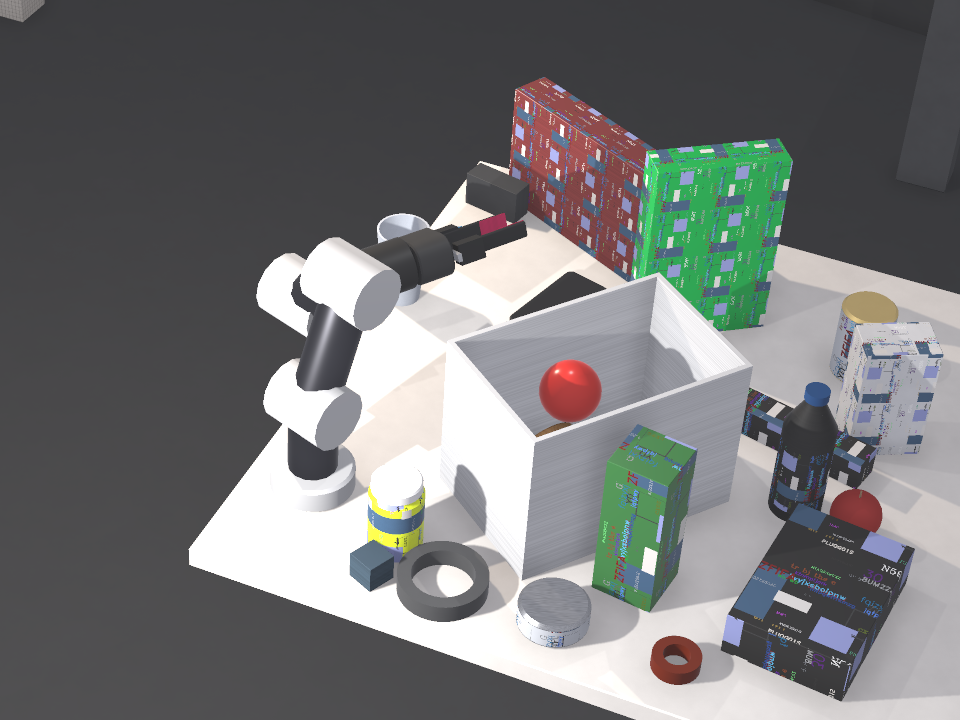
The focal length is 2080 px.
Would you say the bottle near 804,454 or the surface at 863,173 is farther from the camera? the surface at 863,173
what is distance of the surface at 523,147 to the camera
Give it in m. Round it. 3.0 m
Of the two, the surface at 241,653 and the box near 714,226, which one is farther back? the surface at 241,653
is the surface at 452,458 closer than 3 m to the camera yes
